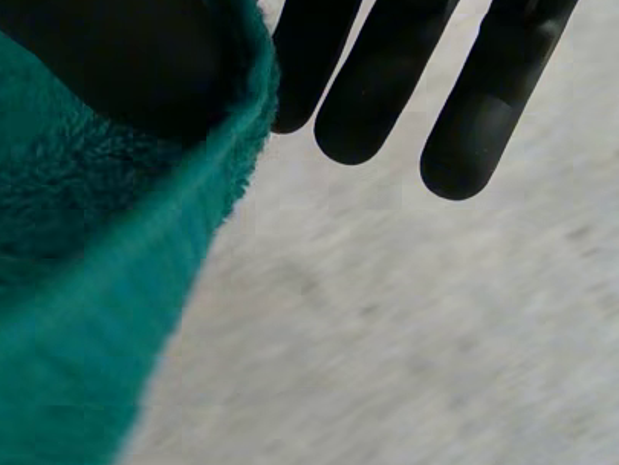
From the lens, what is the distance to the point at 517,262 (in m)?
0.657

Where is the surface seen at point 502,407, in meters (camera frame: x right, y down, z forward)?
(0.189, 0.171, 0.619)

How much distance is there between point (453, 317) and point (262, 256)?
20.4 centimetres

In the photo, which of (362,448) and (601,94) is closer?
(362,448)

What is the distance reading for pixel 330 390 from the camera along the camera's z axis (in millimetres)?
579

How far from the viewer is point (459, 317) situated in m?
0.627

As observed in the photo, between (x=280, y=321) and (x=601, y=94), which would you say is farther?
(x=601, y=94)

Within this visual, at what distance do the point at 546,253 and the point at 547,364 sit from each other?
11.7cm

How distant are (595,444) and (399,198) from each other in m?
0.313

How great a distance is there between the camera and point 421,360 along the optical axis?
1.992ft

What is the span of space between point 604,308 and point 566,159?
0.168 m

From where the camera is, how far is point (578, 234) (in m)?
0.685

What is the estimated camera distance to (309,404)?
1.873ft

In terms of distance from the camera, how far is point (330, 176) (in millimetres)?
621

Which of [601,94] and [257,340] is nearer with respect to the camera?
[257,340]

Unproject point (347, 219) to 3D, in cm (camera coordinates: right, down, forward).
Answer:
(3.8, -1.4, 61.6)

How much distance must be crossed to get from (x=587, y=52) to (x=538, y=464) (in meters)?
0.479

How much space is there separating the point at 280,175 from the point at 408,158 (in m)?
0.144

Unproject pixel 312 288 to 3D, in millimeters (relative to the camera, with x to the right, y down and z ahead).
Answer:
(2, 53, 594)

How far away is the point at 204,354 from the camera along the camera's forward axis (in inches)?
21.88

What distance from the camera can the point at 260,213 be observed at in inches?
23.41
